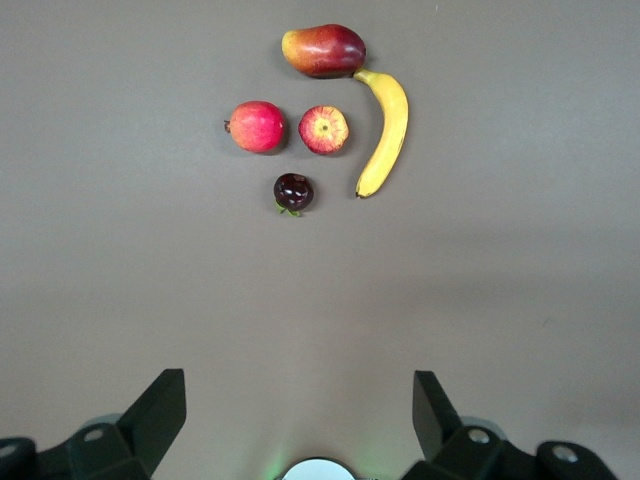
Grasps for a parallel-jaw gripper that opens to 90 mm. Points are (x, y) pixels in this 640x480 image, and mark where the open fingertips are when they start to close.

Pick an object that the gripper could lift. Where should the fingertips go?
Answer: [[286, 167], [302, 215]]

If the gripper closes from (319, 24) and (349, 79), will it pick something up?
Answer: Yes

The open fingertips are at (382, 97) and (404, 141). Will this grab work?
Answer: No

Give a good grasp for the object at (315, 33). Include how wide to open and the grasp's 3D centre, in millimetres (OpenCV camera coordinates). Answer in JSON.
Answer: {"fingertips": [[367, 97], [402, 78]], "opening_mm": 60, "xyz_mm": [94, -237, 587]}

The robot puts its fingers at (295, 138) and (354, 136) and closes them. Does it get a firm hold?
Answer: Yes

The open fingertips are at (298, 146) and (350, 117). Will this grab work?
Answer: Yes

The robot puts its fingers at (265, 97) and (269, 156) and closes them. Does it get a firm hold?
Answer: Yes

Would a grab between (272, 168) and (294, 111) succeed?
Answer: No

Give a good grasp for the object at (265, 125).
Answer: [[245, 154], [272, 99]]

